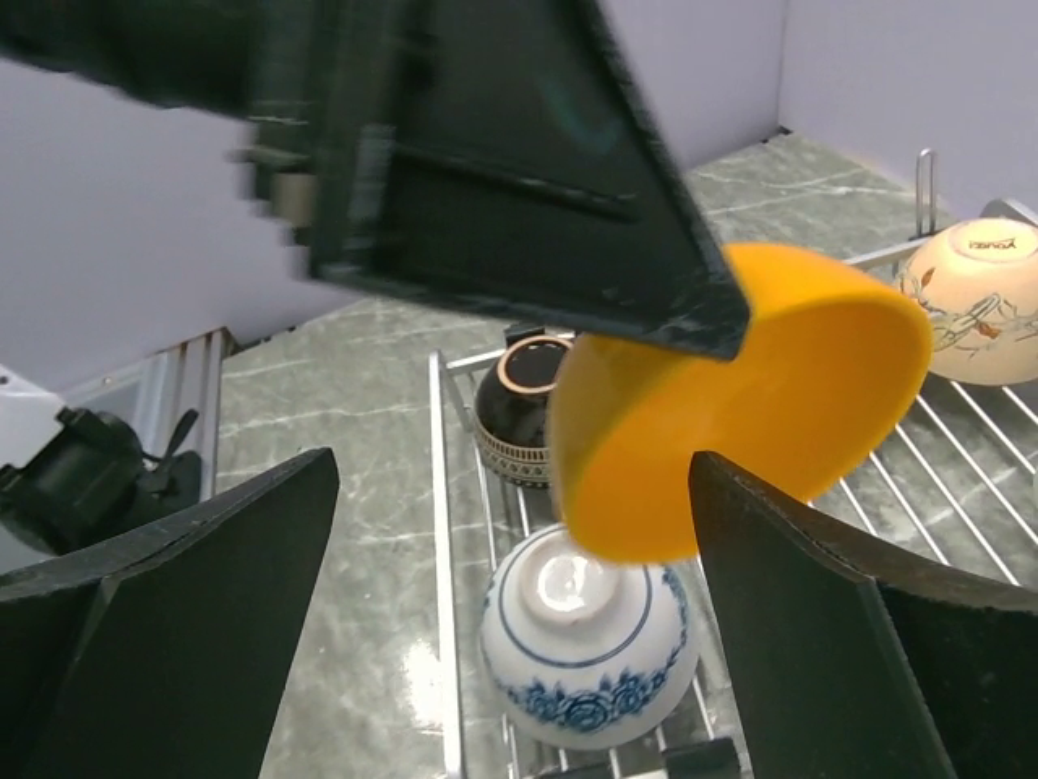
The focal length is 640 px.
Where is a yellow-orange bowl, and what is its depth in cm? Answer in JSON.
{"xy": [827, 372], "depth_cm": 18.4}
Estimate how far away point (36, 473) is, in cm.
39.3
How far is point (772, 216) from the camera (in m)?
0.636
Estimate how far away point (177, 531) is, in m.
0.094
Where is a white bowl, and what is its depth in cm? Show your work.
Position in the image: (589, 641)
Edges: (484, 608), (688, 685)
Apparent span = √((688 − 484)² + (685 − 608)²) = 218 px
Real span ≈ 10.6 cm
Depth = focal length × real span / apparent span = 640 × 10.6 / 218 = 31.1 cm
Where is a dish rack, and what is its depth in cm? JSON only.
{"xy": [946, 490], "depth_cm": 39.4}
